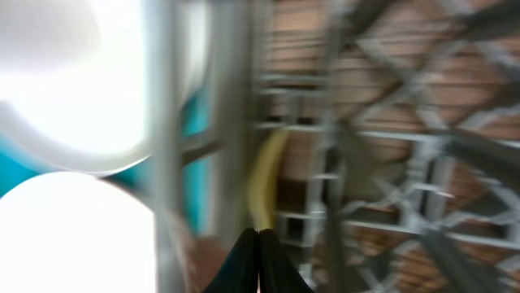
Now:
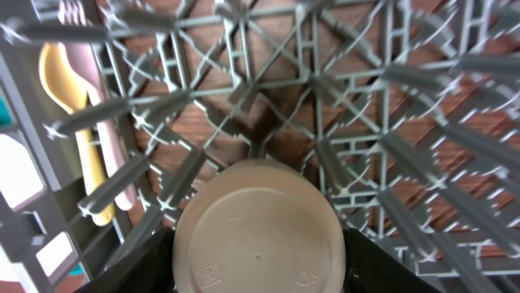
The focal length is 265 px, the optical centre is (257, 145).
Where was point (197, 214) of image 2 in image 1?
moved
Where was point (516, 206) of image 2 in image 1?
out of view
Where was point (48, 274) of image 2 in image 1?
out of view
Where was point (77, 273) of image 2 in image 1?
out of view
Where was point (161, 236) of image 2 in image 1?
on the gripper
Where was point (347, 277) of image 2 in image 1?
on the gripper
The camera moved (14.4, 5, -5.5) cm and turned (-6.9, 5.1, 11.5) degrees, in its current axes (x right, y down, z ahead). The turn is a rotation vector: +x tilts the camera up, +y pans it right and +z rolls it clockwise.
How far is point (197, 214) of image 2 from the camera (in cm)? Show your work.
Match in image 1: it moved, so can't triangulate
Depth by eye ≈ 8.4 cm
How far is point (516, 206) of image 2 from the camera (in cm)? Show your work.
Match in image 1: out of view, so can't triangulate
Depth by eye ≈ 22.9 cm
